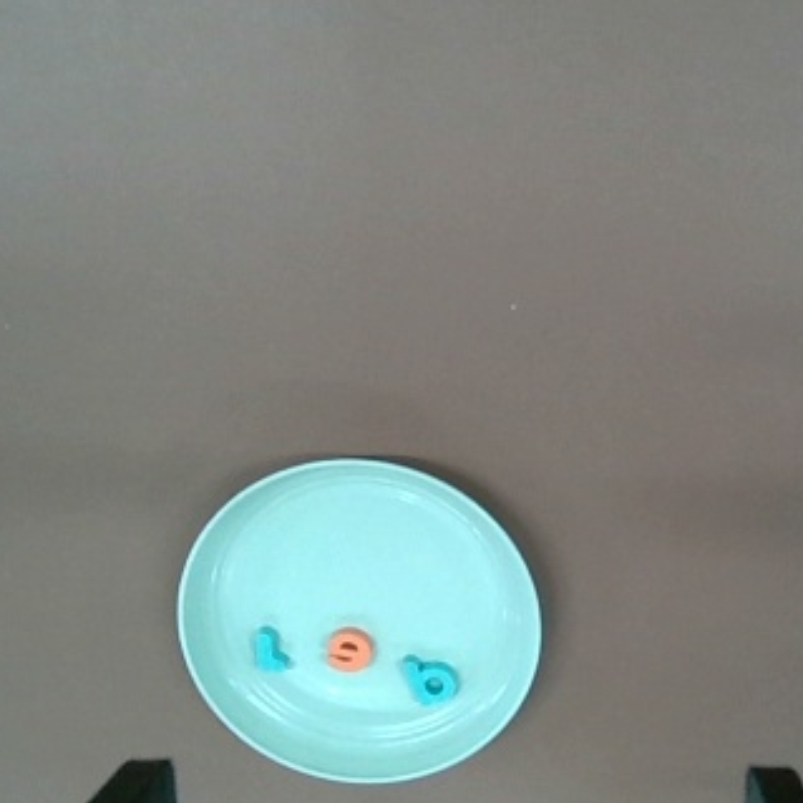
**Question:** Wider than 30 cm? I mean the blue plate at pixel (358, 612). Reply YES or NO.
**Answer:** NO

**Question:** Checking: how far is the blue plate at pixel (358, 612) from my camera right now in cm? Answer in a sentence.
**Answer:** The image puts the blue plate at pixel (358, 612) at a depth of 55.1 cm.

